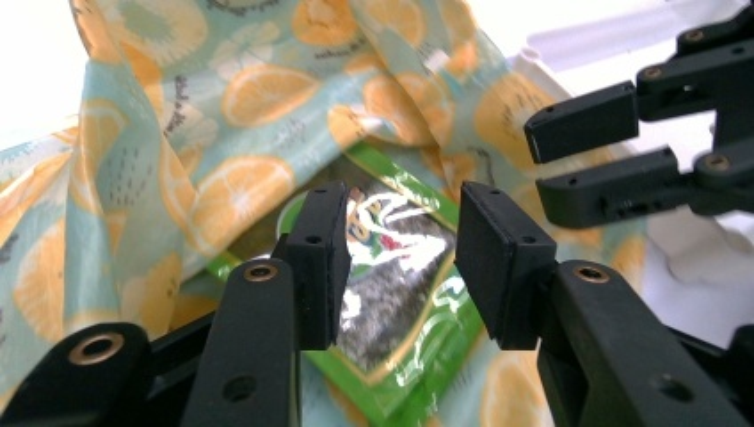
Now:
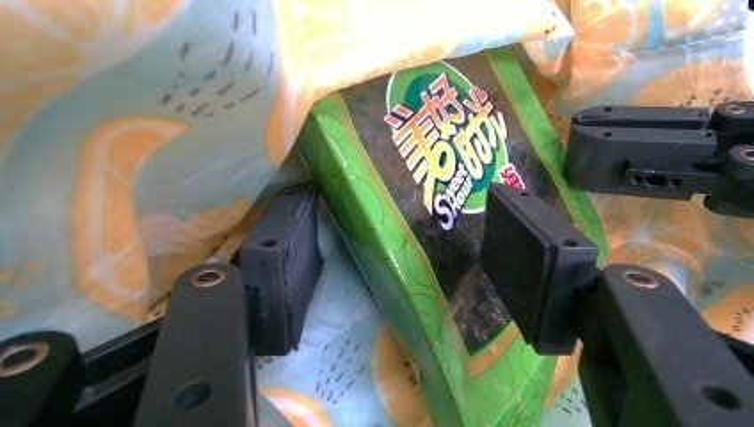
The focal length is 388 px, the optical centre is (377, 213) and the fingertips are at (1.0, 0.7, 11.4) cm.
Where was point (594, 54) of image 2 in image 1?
[432, 113]
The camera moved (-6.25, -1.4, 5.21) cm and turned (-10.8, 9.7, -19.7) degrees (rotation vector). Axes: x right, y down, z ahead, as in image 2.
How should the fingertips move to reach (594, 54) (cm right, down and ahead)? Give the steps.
In image 1: (432, 113)
Lens distortion: small
With the camera's turn undone = (432, 113) rotated by (10.8, -9.7, 19.7) degrees = (413, 49)
Parallax in x = 413 − 594 = -181 px
Pixels from centre = 413 − 377 = 36 px
Depth = (focal length × move right − pixels from centre × move ahead) ÷ parallax = (388 × (-6.25) − 36 × 5.21) ÷ (-181) = (-2425 − 187.56) ÷ (-181) = -2612.56 ÷ (-181) = 14.4 cm
Right of the camera ≈ 8.2 cm
Down from the camera ≈ -6.0 cm
Offset = (right, down, depth) − fingertips = (8.2, -6.0, 14.4) − (1.0, 0.7, 11.4) = (7.2, -6.7, 3.0) cm
Between the fingers? no
